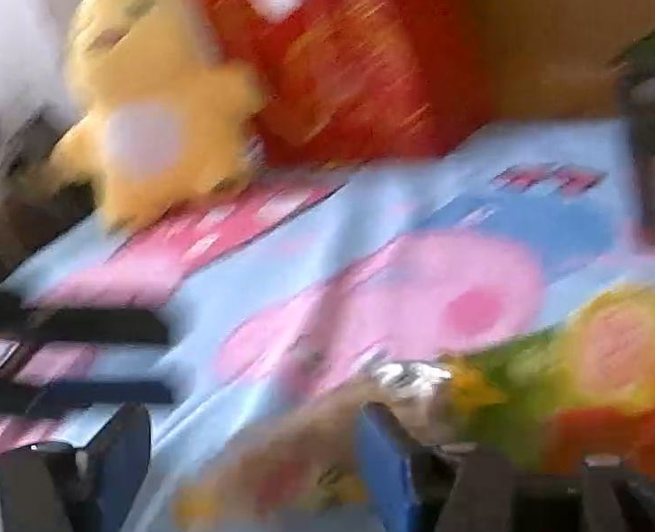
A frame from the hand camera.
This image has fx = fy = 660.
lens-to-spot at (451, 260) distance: 34 centimetres
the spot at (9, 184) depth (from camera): 78 centimetres
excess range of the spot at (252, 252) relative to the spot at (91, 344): 26 centimetres
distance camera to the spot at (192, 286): 42 centimetres
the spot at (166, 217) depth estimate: 58 centimetres
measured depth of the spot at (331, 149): 55 centimetres
